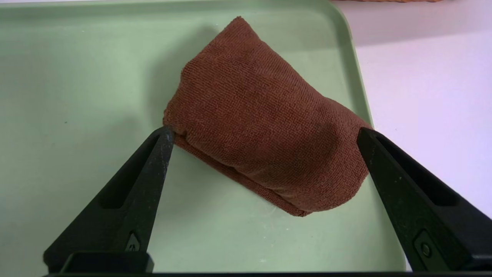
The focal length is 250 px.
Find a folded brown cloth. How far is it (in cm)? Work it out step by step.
Pixel: (265, 135)
Opposite edges: (187, 62), (350, 199)
Size in the image = sqrt((350 - 187)^2 + (199 - 62)^2) = 213 px
Real size ≈ 12.3 cm
Depth = focal length * real size / size in the image = 250 * 12.3 / 213 = 14.4 cm
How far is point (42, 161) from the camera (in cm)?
15.1
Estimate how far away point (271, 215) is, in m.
0.191
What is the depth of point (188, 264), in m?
0.170
